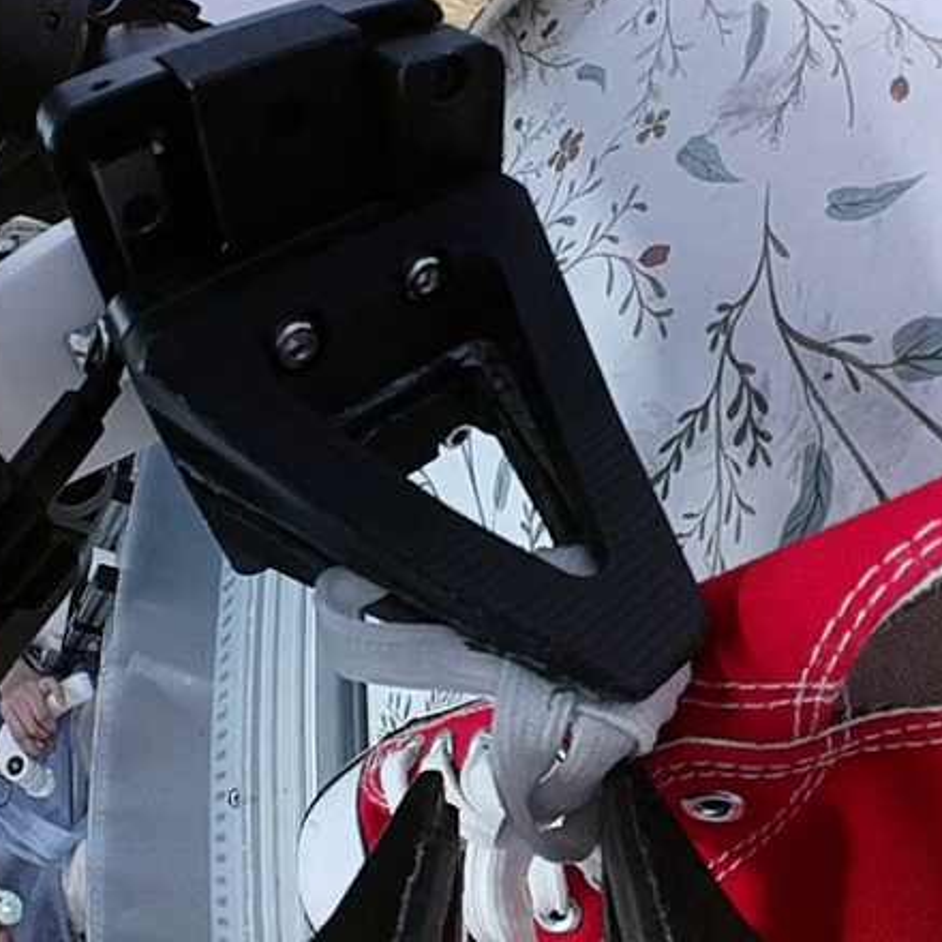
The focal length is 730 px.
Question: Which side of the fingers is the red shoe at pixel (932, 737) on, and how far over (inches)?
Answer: right by 1.9 inches

